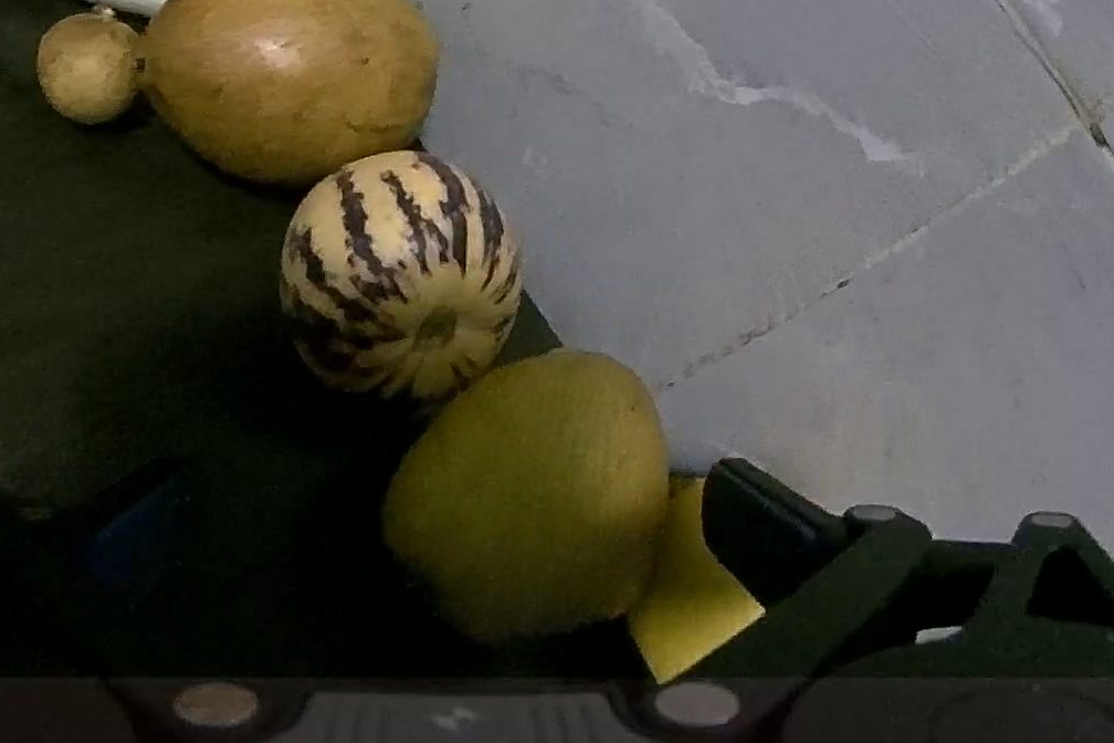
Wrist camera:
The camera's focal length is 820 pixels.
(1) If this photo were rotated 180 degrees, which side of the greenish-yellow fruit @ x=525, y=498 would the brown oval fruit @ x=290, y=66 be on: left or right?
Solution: Right
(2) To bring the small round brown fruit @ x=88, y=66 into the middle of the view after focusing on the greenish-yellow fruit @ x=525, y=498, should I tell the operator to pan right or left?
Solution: Left
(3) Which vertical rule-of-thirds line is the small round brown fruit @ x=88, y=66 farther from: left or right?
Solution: Right
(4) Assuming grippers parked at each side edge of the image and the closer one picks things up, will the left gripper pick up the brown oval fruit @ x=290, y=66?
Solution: Yes
